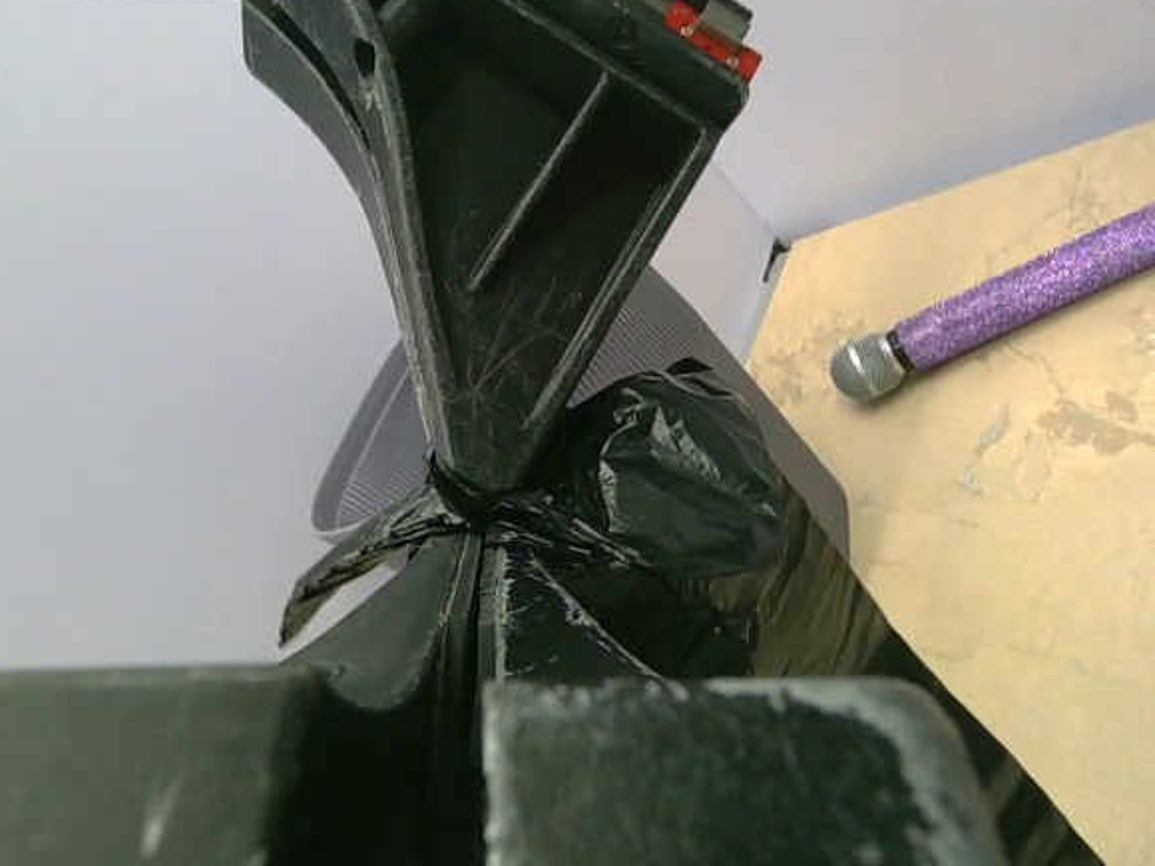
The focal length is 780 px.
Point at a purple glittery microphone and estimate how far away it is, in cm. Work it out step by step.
Pixel: (1118, 249)
Endpoints: (989, 282), (1011, 331)
Size in pixels = √((1011 − 989)² + (331 − 282)²) = 54 px
True size ≈ 3.8 cm
Distance = focal length × true size ÷ size in pixels = 780 × 3.8 ÷ 54 = 54.9 cm
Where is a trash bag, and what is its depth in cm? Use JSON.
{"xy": [684, 556], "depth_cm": 13.8}
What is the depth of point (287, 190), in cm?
59.3
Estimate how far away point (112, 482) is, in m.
0.498
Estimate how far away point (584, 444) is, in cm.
14.2
